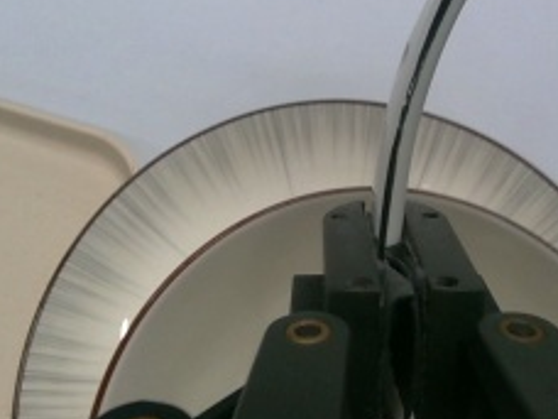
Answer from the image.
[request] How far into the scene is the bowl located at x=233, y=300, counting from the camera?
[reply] The camera is 12.6 cm from the bowl located at x=233, y=300.
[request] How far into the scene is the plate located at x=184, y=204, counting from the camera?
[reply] The camera is 19.2 cm from the plate located at x=184, y=204.
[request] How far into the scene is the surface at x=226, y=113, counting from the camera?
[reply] The camera is 23.4 cm from the surface at x=226, y=113.
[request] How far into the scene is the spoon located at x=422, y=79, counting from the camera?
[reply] The camera is 9.6 cm from the spoon located at x=422, y=79.
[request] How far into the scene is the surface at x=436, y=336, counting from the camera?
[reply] The camera is 7.3 cm from the surface at x=436, y=336.
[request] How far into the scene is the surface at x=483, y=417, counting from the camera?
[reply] The camera is 6.8 cm from the surface at x=483, y=417.
